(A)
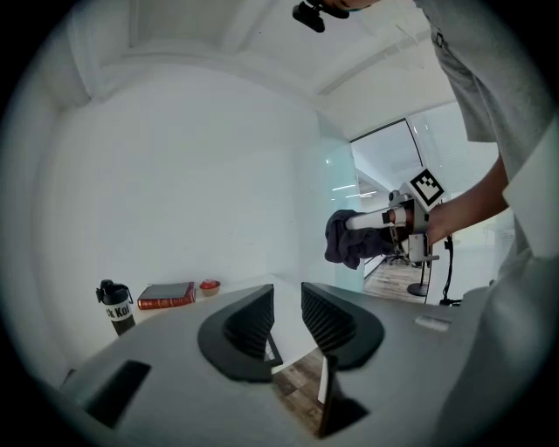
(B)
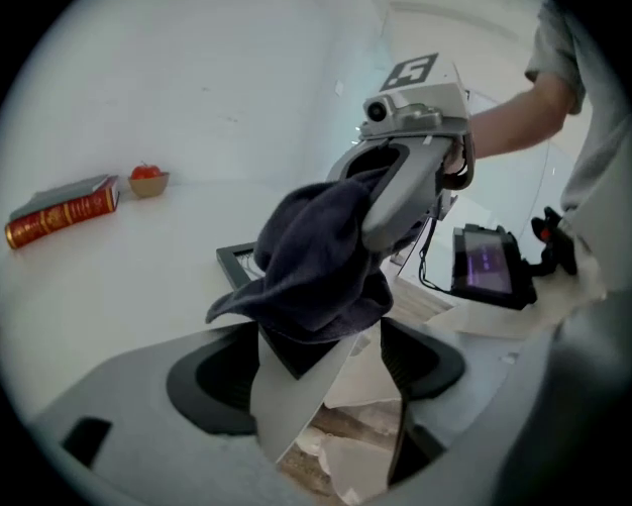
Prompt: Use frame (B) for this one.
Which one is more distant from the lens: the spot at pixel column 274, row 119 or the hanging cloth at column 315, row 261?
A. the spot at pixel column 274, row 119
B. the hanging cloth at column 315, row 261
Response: A

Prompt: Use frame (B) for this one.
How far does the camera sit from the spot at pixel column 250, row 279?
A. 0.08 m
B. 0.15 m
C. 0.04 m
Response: B

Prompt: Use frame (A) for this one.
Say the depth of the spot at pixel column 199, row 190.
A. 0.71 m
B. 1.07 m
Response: A

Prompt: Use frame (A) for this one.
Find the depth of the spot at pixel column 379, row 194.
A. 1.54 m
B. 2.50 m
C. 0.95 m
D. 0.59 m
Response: B

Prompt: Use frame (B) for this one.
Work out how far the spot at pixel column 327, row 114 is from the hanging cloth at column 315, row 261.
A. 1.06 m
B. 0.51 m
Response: A

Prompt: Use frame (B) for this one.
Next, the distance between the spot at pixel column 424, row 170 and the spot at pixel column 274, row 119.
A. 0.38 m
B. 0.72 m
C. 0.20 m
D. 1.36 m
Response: B

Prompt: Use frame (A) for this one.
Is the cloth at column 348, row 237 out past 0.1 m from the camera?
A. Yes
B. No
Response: A

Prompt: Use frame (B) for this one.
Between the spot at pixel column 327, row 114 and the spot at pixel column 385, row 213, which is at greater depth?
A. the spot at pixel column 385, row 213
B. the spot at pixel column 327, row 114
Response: B

